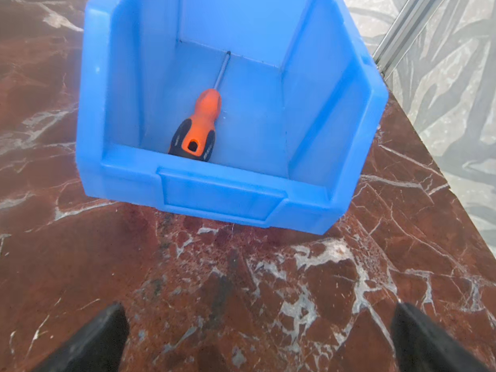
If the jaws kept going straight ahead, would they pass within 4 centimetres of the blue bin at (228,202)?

yes

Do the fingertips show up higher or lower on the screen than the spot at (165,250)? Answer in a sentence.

The fingertips are lower in the 2D image.

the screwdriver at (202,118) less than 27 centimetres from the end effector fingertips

yes

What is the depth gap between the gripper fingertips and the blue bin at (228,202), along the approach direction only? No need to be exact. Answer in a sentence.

The blue bin at (228,202) lies ahead of the gripper tips, along the gripper axis, by 0.07 metres.

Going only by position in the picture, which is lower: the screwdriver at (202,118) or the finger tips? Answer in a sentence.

In the picture, the finger tips appear lower than the screwdriver at (202,118).

